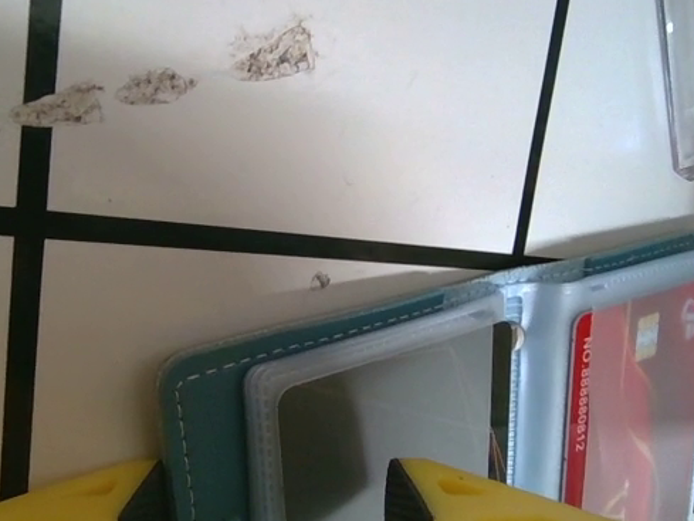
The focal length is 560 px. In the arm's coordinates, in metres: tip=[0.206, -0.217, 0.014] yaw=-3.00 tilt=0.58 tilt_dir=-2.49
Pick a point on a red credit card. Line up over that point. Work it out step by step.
Red credit card: pixel (639, 349)
Where the gripper would land: (278, 483)
Gap right in the image: about 0.093 m
Gap up in the image: about 0.010 m
Image right, in the arm's axes = (cos(yaw), sin(yaw)) = (cos(-3.00), sin(-3.00)) = (-0.990, -0.141)
Image up, in the arm's axes = (-sin(yaw), cos(yaw)) = (0.141, -0.990)
Move = gap right * image right + gap up * image up = 0.093 * (-0.990, -0.141) + 0.010 * (0.141, -0.990) = (-0.091, -0.023) m
Target = tip + move = (0.206, -0.217) + (-0.091, -0.023) = (0.115, -0.240) m
Distance to move = sqrt((-0.091)^2 + (-0.023)^2) = 0.094 m
Lined up before moving (within 0.02 m)? 0.094 >= 0.02, so no
